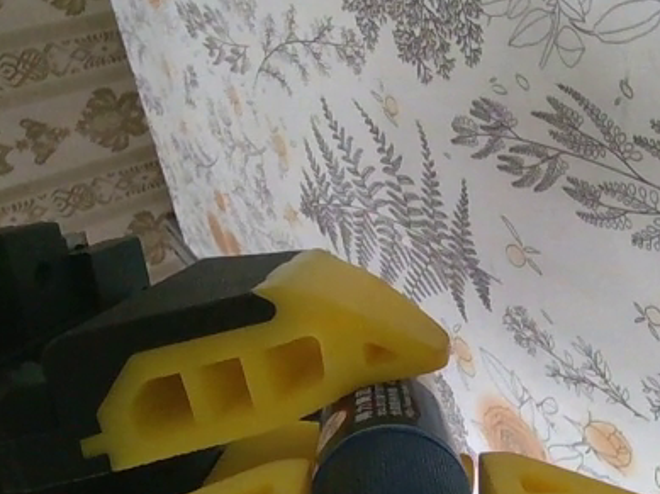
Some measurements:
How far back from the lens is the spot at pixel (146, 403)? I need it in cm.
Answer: The spot at pixel (146, 403) sits about 12.0 cm away.
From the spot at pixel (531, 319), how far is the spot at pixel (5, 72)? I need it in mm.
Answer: approx 595 mm
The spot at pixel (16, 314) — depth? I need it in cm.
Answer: I'd estimate 14.0 cm.
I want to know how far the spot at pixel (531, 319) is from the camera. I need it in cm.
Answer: Around 21.3 cm.
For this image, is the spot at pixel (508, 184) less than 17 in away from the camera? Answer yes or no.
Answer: Yes.
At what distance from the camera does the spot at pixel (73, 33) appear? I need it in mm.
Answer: Maybe 656 mm.
